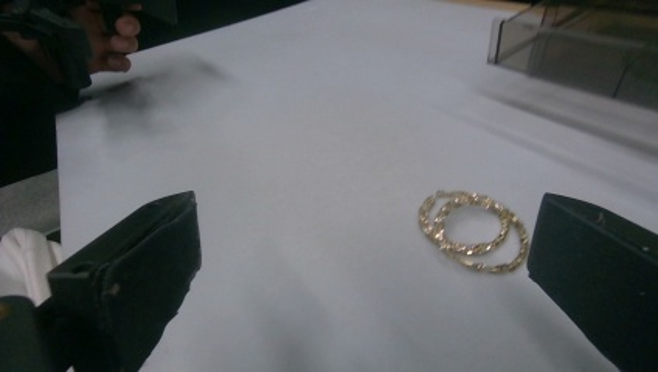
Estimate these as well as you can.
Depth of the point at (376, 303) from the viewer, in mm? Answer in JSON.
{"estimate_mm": 150}
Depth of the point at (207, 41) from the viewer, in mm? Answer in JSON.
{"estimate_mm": 486}
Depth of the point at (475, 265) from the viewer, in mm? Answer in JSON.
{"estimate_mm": 157}
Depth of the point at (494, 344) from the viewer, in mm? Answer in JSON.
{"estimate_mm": 130}
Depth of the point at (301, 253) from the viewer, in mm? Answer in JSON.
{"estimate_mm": 176}
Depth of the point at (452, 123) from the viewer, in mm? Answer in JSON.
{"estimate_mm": 248}
